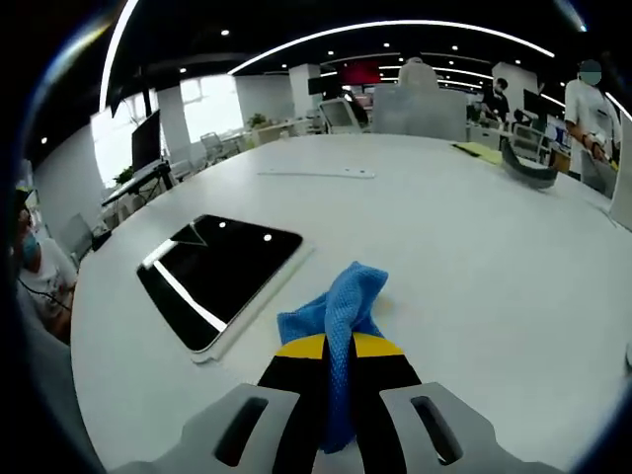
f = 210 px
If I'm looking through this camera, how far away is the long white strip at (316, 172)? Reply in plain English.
I'd say 419mm.
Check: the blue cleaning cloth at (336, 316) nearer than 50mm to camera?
No
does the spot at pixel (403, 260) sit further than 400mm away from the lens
No
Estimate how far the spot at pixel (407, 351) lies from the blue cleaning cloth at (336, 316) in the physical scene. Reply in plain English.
Estimated: 54mm.
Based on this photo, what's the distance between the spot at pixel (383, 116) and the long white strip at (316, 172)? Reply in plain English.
I'd say 682mm.
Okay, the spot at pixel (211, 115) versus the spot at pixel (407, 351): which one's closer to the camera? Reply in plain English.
Going with the spot at pixel (407, 351).
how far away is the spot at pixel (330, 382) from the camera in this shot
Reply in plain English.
The depth is 80mm.
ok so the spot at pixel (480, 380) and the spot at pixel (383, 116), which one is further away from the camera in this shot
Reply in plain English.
The spot at pixel (383, 116) is farther.
